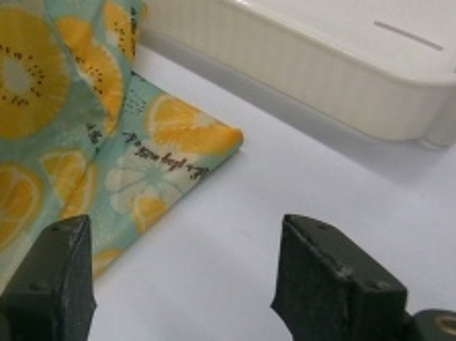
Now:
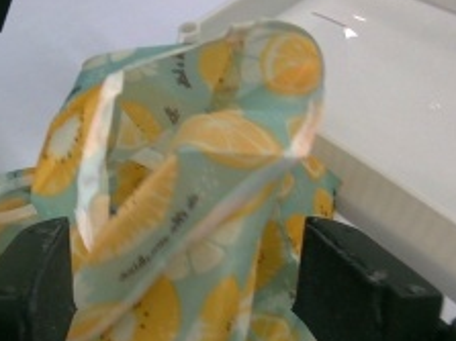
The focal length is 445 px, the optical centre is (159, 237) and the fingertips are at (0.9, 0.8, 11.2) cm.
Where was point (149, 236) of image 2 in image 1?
out of view
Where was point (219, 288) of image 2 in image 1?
out of view
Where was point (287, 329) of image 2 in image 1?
[82, 160]
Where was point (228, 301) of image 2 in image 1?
out of view
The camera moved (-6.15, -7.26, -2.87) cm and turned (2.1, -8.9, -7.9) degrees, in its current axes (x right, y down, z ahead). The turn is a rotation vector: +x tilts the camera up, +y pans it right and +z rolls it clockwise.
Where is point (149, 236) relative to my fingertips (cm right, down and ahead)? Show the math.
Same point in image 1: out of view, so can't triangulate
Estimated depth ≈ 14.0 cm
Right of the camera = (x - centre x) · depth / focal length = (149 - 159) · 14.0 / 445 = -0.3 cm
Down from the camera = (y - centre y) · depth / focal length = (236 - 237) · 14.0 / 445 = 0.0 cm
Offset = (right, down, depth) - fingertips = (-0.3, 0.0, 14.0) - (0.9, 0.8, 11.2) = (-1.2, -0.8, 2.8) cm
Between the fingers? no
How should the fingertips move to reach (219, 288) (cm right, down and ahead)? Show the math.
Same point in image 1: out of view, so can't triangulate
Estimated depth ≈ 14.9 cm
Right of the camera = (x - centre x) · depth / focal length = (219 - 159) · 14.9 / 445 = 2.0 cm
Down from the camera = (y - centre y) · depth / focal length = (288 - 237) · 14.9 / 445 = 1.7 cm
Offset = (right, down, depth) - fingertips = (2.0, 1.7, 14.9) - (0.9, 0.8, 11.2) = (1.1, 0.9, 3.7) cm
Between the fingers? no
